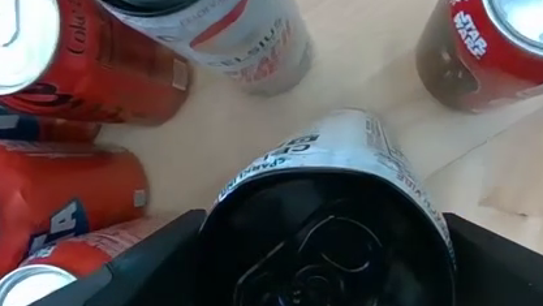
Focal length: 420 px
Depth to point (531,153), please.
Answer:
Its depth is about 28.3 cm.
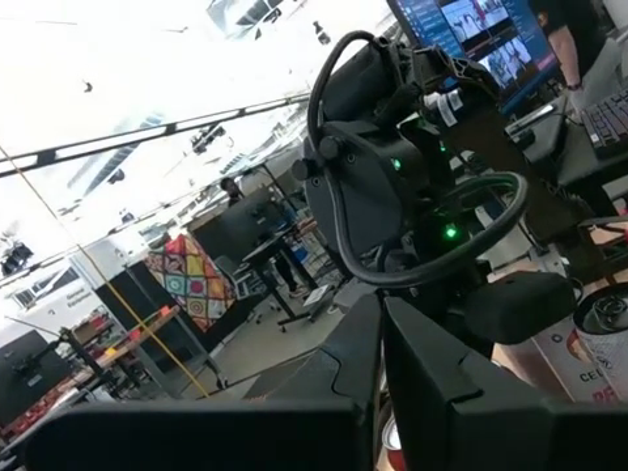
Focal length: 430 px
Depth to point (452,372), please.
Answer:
Its depth is about 6.5 cm.
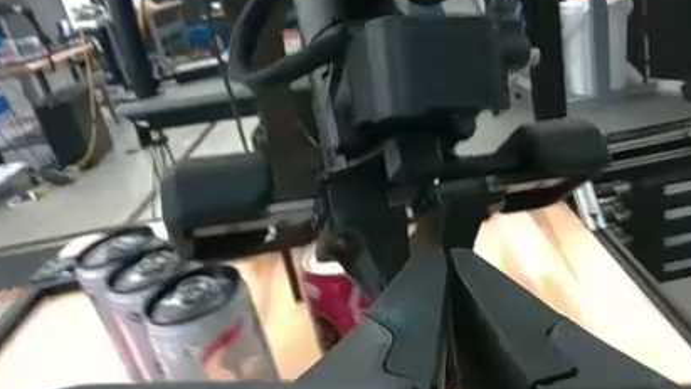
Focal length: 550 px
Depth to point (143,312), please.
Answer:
Its depth is about 30.7 cm.
